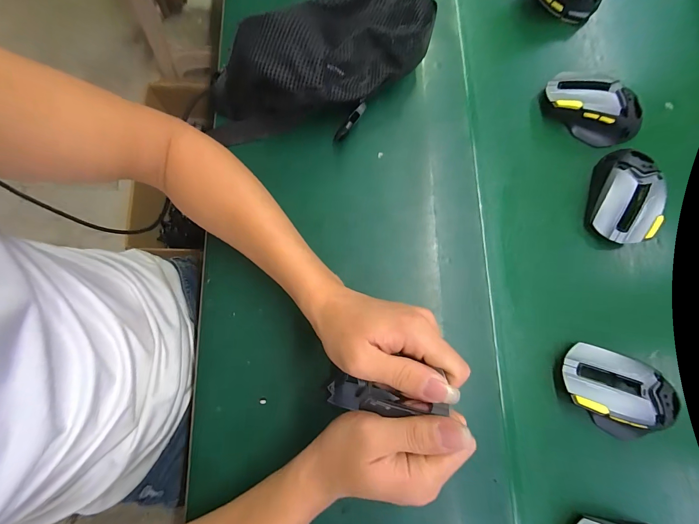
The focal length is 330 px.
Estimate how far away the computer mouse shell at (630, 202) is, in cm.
36.3
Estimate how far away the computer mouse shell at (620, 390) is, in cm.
31.6
